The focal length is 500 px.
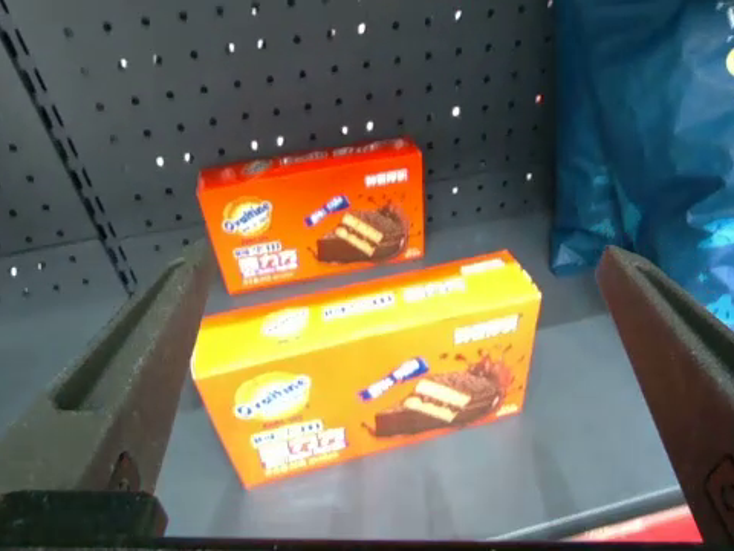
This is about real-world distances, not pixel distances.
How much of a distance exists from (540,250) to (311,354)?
29.7 centimetres

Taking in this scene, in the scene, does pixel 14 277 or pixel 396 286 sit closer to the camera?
pixel 396 286

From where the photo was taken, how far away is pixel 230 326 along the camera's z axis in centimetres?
26.1

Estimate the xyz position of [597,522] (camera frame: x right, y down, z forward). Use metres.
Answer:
(0.125, 0.134, 0.266)

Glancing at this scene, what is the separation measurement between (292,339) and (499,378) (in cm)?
12.5

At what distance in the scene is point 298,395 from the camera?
0.262 m

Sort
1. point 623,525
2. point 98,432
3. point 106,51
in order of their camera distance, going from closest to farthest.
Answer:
point 98,432, point 623,525, point 106,51

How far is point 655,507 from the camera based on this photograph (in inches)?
10.56

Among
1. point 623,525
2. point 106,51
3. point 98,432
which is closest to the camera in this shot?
point 98,432

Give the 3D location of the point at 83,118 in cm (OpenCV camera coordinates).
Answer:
(-22.1, -12.2, 38.9)

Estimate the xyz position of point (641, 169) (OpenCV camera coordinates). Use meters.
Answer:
(0.192, -0.074, 0.343)

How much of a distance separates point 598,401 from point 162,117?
0.389 m

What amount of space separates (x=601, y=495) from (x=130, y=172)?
1.373 feet

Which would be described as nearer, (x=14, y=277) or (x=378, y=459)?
(x=378, y=459)

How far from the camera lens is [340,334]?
24.8 centimetres

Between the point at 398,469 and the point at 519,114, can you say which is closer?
the point at 398,469

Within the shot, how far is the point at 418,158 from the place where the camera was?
1.418ft

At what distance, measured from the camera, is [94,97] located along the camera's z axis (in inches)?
15.04

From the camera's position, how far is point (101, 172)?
415 millimetres

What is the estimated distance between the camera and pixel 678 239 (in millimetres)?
316

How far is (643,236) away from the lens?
354mm

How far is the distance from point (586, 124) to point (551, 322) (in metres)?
0.156

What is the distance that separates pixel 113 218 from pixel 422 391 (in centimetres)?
32.1
